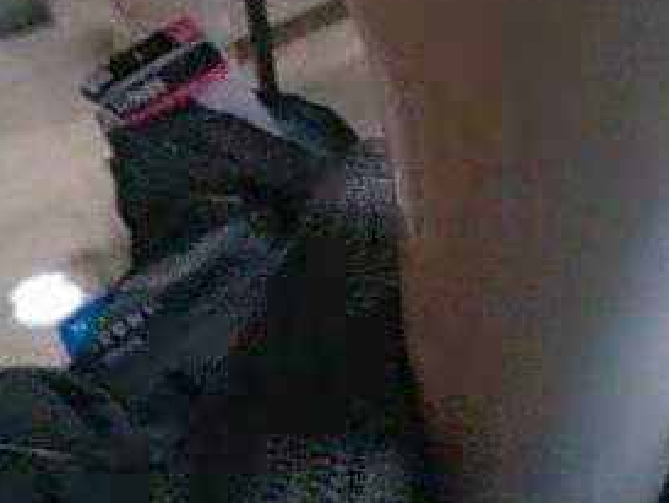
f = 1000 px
What distance is there between point x=547, y=499 and point x=405, y=278? Report lengths in m. Digits only. 0.017
Okay, how far behind point x=405, y=278 does point x=224, y=192 sit? Report lengths in m. Digits only. 0.886
Where along the depth axis is point x=354, y=295, counting from the camera? Report lengths in m. Digits only. 0.067
what depth is point x=572, y=403 at
Report lengths in m. Digits only. 0.060
Camera-to-point x=444, y=401 range? Report lengths in m. Digits only. 0.064
Quick one: depth of point x=427, y=354? Report lengths in m. Digits only. 0.063
